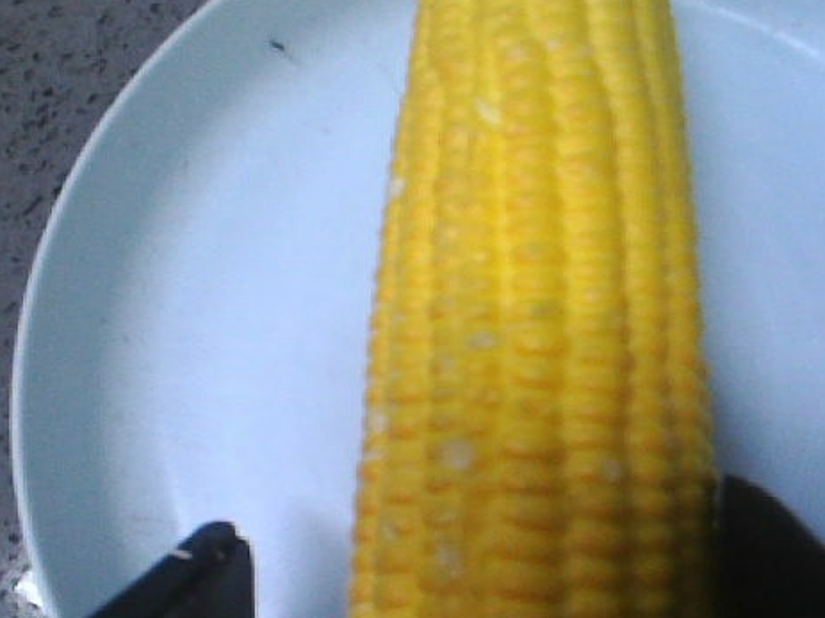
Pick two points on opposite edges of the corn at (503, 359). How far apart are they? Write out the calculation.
Actual size: about 4.5 cm
Endpoints: (371, 359), (701, 359)
Apparent size = 701 - 371 = 330 px
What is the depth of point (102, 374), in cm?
15.1
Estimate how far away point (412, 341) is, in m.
0.117
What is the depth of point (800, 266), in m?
0.164
